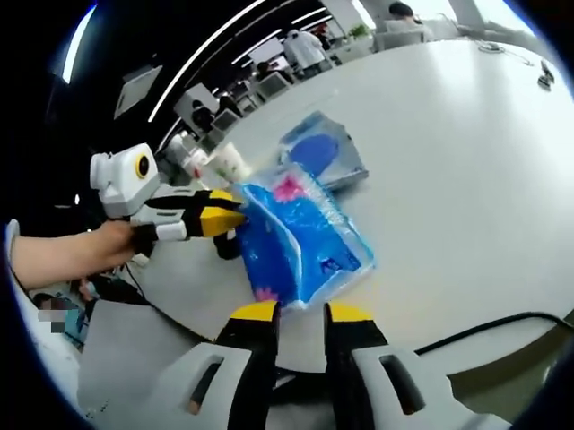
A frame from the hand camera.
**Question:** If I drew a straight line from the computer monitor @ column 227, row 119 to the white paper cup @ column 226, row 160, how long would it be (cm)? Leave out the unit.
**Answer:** 300.6

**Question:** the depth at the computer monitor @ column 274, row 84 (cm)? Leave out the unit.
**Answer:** 218.2

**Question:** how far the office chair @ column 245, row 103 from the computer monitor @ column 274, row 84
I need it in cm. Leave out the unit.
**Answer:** 136.8

